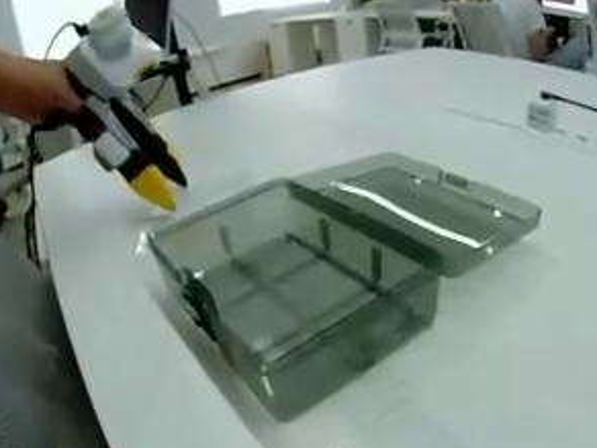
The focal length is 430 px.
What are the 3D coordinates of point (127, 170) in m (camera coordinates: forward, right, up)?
(0.383, -0.159, 0.053)

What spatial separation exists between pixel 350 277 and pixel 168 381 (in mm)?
138

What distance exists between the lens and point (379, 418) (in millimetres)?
192

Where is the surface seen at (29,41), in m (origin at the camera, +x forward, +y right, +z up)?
(3.784, -2.883, 2.115)

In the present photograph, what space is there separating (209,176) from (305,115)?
0.784 feet

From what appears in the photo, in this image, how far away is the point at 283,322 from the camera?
26.2cm

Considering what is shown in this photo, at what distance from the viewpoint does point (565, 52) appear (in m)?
1.805

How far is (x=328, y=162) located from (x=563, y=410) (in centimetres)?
36.3

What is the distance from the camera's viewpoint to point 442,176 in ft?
1.153

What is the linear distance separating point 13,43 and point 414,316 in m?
5.137

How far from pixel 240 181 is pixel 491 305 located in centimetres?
30.9

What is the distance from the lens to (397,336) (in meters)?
0.222

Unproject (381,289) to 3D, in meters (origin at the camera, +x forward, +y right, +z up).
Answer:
(0.274, 0.054, -0.042)

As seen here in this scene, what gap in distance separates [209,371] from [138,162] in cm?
22.9

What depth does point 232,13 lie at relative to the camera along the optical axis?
4814 mm

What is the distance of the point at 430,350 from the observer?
8.88 inches

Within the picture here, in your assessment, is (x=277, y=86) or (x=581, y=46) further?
(x=581, y=46)

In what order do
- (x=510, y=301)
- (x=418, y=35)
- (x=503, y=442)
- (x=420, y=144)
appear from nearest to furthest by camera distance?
(x=503, y=442) → (x=510, y=301) → (x=420, y=144) → (x=418, y=35)

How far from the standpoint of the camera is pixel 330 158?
0.497 m

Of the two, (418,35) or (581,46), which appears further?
(418,35)

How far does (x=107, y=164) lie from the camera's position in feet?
1.219

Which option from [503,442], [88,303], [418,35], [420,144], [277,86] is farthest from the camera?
[418,35]
